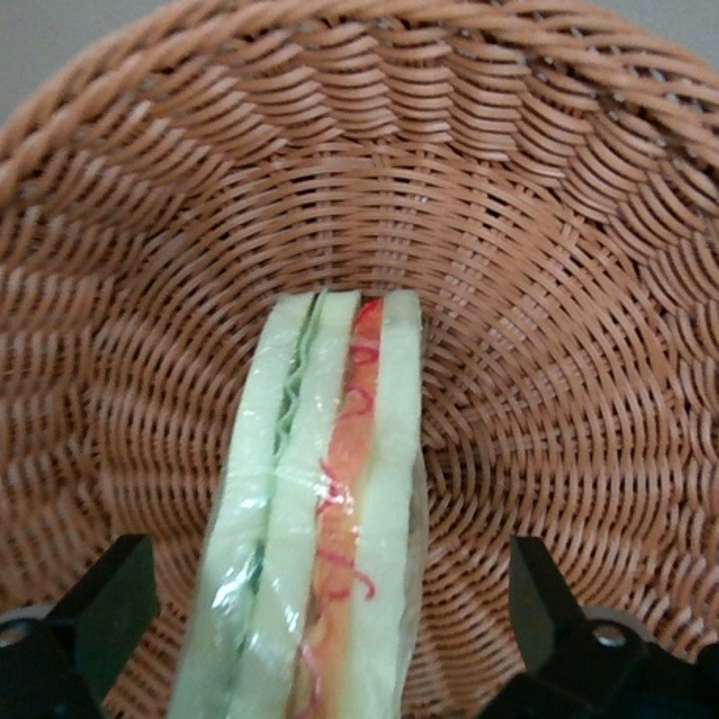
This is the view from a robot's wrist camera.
**Question:** If the end effector should aim straight at the wrapped sandwich at 323,531, what in-plane move is needed?
**Answer:** Translate 0.2 cm left and 1.1 cm up.

**Question:** What move do the gripper fingers need, in their own frame, to reach the reddish-brown wicker basket at 628,312?
**Answer:** Roughly 9.4 cm right, 5.8 cm up and 4.6 cm forward.

